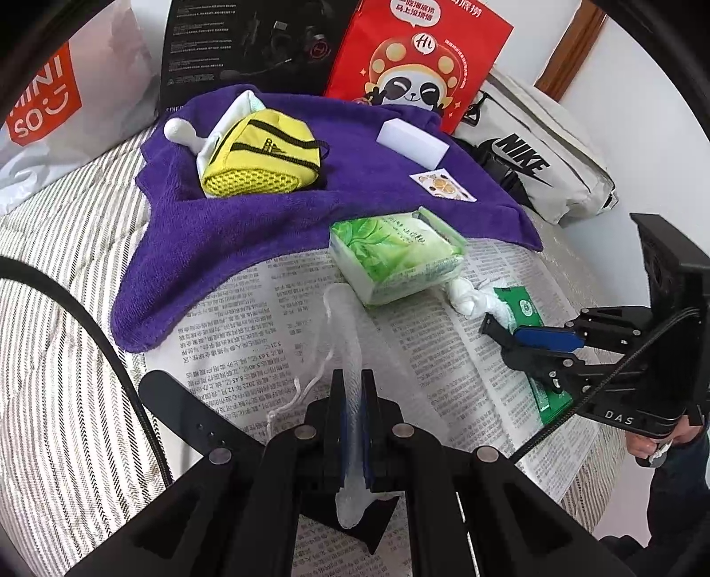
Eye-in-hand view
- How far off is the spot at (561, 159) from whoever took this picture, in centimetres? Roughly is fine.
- 30 cm from the camera.
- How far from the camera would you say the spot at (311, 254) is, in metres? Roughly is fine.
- Depth: 0.17 m.
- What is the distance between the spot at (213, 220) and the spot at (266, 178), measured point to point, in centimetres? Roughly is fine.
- They're about 4 cm apart.
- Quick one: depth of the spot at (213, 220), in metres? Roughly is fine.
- Close to 0.12 m.
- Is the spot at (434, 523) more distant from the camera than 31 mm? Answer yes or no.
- Yes.
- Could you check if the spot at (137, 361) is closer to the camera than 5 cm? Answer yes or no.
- No.
